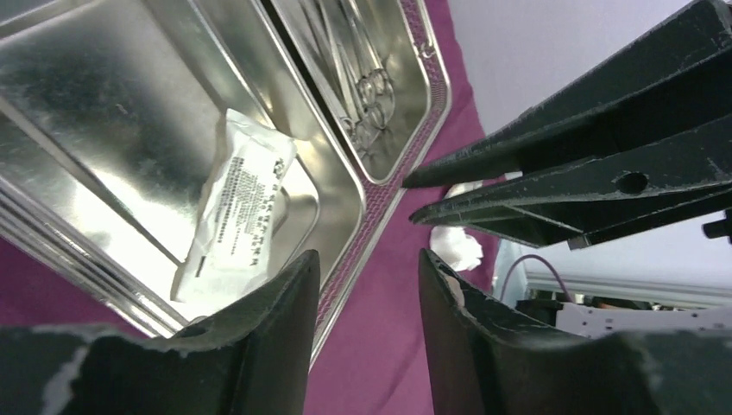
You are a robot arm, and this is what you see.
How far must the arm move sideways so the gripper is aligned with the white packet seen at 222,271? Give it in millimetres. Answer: 92 mm left, more or less.
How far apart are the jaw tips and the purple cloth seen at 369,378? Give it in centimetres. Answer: About 28.5 cm straight-line.
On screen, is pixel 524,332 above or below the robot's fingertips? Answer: In the frame, pixel 524,332 is below the robot's fingertips.
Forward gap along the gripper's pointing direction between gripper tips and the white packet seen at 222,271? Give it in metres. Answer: The white packet seen at 222,271: 0.038 m.
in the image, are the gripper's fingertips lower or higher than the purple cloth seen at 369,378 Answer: In the image, the gripper's fingertips appear higher than the purple cloth seen at 369,378.
